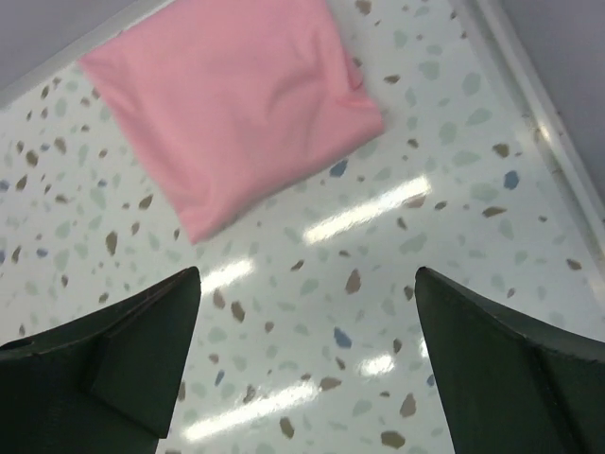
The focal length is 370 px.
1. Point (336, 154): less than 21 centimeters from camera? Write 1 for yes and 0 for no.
0
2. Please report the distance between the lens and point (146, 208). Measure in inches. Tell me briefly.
The range from the camera to point (146, 208) is 14.9 inches.
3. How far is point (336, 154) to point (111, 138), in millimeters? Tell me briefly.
The distance from point (336, 154) to point (111, 138) is 242 millimeters.
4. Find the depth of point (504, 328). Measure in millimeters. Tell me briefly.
The z-distance from the camera to point (504, 328) is 85 millimeters.
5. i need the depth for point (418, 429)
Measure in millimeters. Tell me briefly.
The camera is separated from point (418, 429) by 326 millimeters.
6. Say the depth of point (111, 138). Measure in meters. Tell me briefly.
The distance from the camera to point (111, 138) is 0.388 meters.
